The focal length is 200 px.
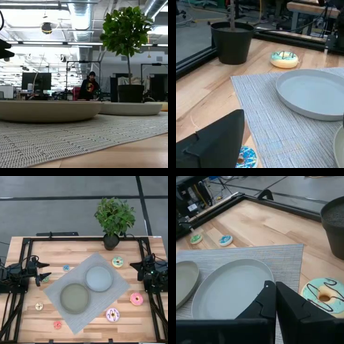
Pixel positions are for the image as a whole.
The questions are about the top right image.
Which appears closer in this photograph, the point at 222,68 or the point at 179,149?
the point at 179,149

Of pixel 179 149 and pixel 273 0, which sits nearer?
pixel 179 149

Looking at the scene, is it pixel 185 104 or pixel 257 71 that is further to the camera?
pixel 257 71

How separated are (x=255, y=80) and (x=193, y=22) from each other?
14.424 feet

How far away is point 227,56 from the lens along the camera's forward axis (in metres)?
0.548

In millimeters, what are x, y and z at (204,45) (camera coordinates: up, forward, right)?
(627, 3265, -900)

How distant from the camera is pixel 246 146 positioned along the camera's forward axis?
0.919 feet

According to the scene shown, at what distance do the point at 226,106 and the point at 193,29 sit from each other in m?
3.955

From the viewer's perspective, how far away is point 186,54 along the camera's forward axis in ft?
9.404

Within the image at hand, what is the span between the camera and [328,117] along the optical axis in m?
0.353

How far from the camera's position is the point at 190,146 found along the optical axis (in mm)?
67

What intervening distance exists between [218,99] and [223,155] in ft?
1.102

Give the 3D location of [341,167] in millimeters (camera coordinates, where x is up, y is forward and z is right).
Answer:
(-116, 261, 113)

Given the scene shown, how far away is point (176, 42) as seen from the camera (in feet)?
10.699

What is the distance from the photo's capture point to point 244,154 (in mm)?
269

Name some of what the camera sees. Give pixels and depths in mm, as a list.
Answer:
- blue donut (246, 158): 263 mm

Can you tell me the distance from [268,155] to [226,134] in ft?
0.739

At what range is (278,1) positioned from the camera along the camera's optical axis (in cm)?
324.6
